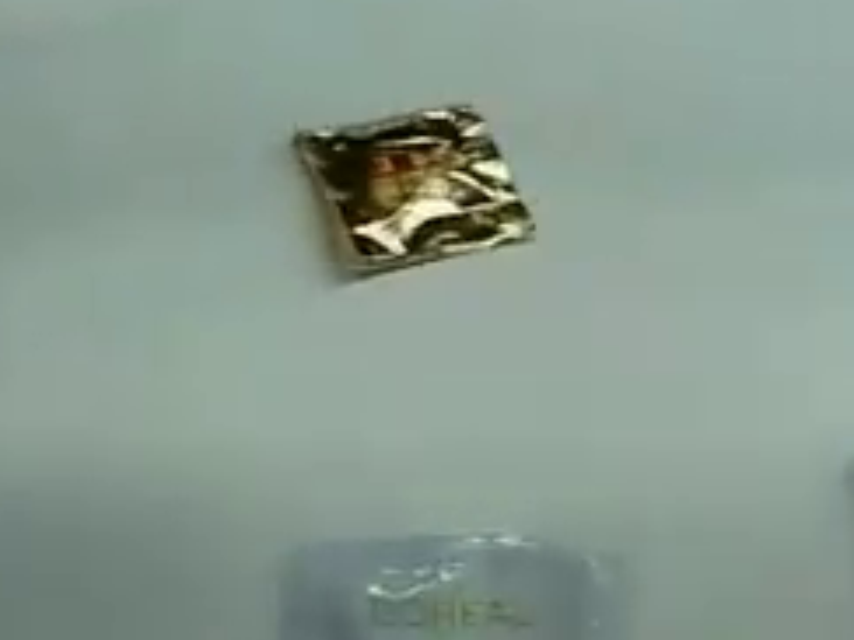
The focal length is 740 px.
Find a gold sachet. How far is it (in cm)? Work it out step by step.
Location: (418, 190)
Edges: (326, 205), (505, 168)
Size in pixels = √((505 − 326)² + (205 − 168)²) = 183 px
Actual size ≈ 5.9 cm
Depth = focal length × actual size / size in pixels = 740 × 5.9 / 183 = 23.9 cm
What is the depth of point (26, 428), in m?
0.180
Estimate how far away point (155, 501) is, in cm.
17.4
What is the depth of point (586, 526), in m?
0.180
